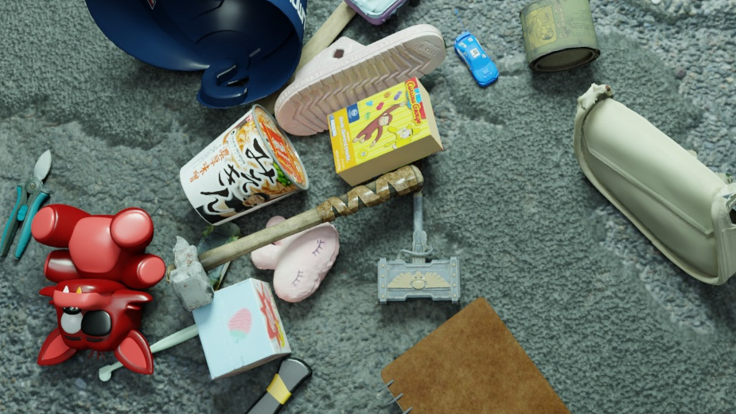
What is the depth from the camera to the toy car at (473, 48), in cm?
94.8
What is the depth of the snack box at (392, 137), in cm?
90.8
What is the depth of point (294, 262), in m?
0.882
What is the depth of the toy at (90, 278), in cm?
88.9
